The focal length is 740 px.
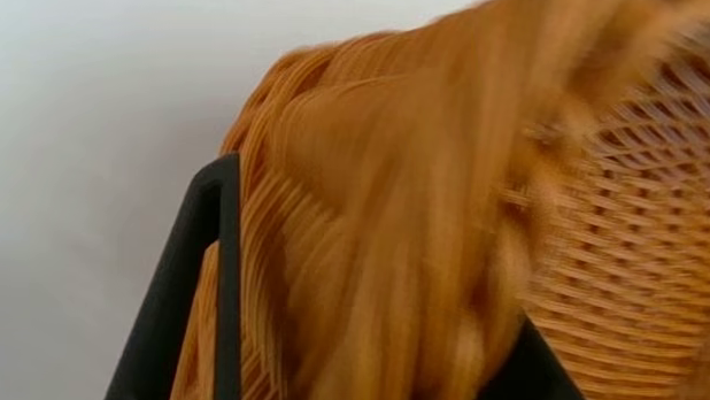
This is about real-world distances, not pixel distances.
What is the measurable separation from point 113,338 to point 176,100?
0.241 feet

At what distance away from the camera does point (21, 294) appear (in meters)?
0.196

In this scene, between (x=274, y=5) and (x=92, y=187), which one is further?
(x=274, y=5)

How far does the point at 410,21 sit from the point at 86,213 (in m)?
0.132

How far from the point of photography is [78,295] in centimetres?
20.5

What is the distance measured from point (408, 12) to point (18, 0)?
13.2 centimetres

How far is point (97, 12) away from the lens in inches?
8.09

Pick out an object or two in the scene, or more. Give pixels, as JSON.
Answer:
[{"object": "basket", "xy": [664, 275]}]

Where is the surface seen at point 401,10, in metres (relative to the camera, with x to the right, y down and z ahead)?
(0.015, -0.066, 0.265)

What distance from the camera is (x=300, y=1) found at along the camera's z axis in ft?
0.792

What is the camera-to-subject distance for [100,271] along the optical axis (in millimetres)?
208

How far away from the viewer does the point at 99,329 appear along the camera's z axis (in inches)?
8.22

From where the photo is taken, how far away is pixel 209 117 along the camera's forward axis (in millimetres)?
225

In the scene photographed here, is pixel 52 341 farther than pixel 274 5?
No

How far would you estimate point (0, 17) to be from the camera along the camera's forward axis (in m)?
0.191

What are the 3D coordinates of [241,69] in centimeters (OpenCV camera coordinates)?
(-3.6, -4.1, 23.0)

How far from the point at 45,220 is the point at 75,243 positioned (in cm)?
1.1
